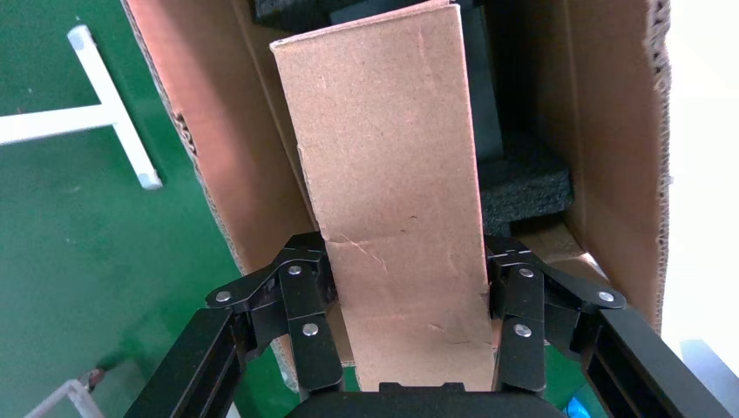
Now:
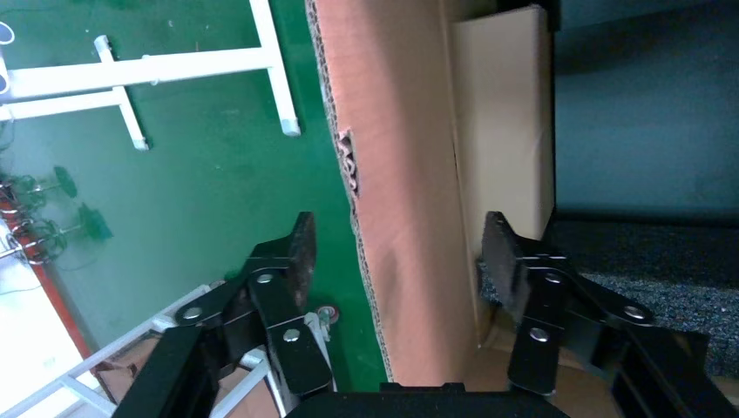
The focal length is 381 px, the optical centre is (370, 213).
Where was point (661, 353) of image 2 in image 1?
on the gripper
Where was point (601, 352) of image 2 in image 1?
on the gripper
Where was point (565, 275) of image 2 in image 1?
on the gripper
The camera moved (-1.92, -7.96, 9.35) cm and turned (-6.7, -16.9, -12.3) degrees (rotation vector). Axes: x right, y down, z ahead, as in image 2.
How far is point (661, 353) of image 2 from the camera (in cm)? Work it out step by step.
Same point in image 1: it moves with the camera, so can't triangulate
Depth by eye ≈ 8.7 cm
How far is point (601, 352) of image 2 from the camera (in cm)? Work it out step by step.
Same point in image 1: it moves with the camera, so can't triangulate
Depth by eye ≈ 10.4 cm
